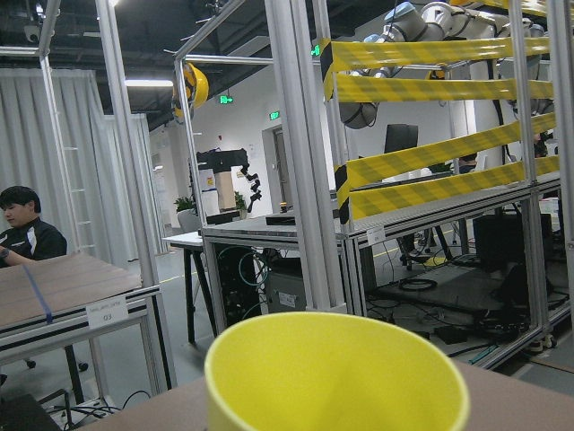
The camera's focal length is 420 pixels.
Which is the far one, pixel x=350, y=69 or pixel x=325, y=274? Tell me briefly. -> pixel x=350, y=69
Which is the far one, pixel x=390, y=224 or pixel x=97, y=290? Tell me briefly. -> pixel x=390, y=224
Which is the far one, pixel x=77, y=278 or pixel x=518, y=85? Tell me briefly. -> pixel x=518, y=85
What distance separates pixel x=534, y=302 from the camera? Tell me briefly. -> Approximately 6.7 feet.
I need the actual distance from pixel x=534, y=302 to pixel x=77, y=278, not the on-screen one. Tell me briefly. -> Close to 6.6 feet.
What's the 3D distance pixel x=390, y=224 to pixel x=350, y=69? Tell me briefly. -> About 1.7 feet.
